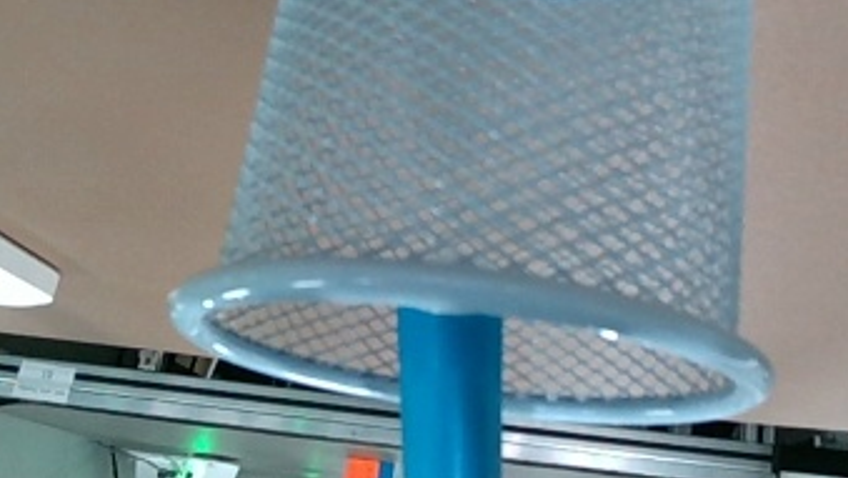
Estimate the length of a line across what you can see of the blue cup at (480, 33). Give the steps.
Physical size ≈ 6.9 cm
Edge pixels: (277, 22), (749, 49)
Size in the image = √((749 - 277)² + (49 - 22)²) = 473 px
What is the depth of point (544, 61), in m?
0.121
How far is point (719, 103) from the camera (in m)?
0.135
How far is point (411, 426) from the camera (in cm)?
13.4
